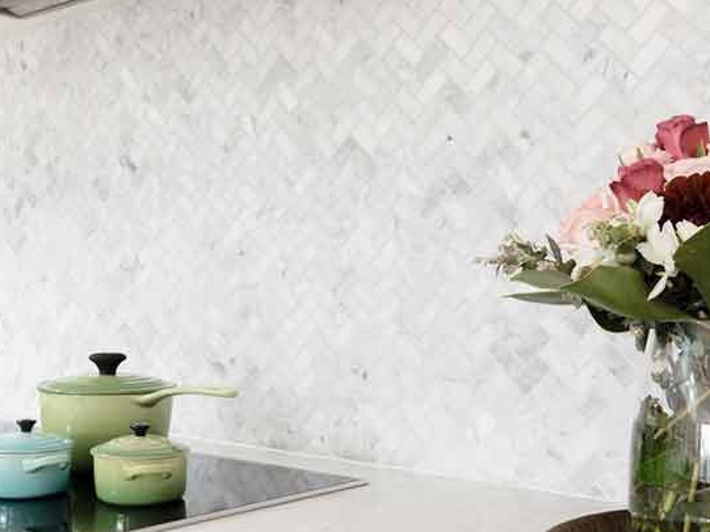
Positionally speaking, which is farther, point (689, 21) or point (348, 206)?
point (348, 206)

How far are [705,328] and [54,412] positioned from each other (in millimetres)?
847

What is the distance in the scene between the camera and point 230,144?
150cm

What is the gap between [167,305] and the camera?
5.22 feet

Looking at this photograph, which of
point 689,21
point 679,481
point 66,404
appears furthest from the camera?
point 66,404

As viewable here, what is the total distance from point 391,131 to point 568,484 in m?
0.47

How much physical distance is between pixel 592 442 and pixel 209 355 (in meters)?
0.62

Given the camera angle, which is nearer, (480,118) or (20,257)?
(480,118)

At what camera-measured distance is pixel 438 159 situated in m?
1.26

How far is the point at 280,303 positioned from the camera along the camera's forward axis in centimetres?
143

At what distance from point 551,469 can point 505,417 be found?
0.26ft

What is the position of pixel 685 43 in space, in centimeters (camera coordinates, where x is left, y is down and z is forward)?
(-33, -23, 107)

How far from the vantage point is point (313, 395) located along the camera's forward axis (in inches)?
54.9

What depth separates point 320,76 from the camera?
54.6 inches

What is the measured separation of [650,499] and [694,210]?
0.21 metres

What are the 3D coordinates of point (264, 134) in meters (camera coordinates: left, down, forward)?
(0.13, -0.19, 1.45)

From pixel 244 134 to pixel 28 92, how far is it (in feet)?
1.86

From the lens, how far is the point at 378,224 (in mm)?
1319

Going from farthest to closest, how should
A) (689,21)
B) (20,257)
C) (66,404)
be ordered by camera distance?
(20,257), (66,404), (689,21)

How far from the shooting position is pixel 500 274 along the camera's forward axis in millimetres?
1192

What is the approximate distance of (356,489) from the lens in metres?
1.20

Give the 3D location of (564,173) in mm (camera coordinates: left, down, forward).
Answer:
(-227, -102, 1151)
